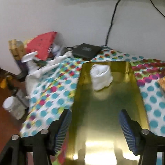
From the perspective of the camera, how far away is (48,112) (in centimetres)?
28.9

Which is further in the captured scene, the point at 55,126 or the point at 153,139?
the point at 55,126

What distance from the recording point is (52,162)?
0.184 m

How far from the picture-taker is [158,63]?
35.0 centimetres

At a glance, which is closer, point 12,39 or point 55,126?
point 55,126

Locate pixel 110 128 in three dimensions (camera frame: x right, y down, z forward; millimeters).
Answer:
(63, 106, 222)

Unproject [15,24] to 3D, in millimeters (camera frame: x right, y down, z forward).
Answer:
(-581, -480, 660)

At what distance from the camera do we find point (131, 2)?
0.905 feet

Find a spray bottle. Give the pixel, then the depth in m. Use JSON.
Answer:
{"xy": [31, 62], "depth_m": 0.446}

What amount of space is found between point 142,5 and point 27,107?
69.2cm

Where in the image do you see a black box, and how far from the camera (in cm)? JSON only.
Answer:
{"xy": [87, 50], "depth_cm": 45.1}

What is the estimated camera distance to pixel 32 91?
396 millimetres

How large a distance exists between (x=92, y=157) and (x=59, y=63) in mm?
375

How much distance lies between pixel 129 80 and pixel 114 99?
0.087 meters

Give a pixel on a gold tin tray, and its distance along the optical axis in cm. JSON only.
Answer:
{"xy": [106, 110], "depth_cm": 25.7}

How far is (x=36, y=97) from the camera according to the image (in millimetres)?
358

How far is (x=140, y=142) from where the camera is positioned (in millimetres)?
62

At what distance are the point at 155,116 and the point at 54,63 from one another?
0.416 metres

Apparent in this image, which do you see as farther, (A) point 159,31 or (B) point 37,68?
(B) point 37,68

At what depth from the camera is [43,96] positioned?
338mm
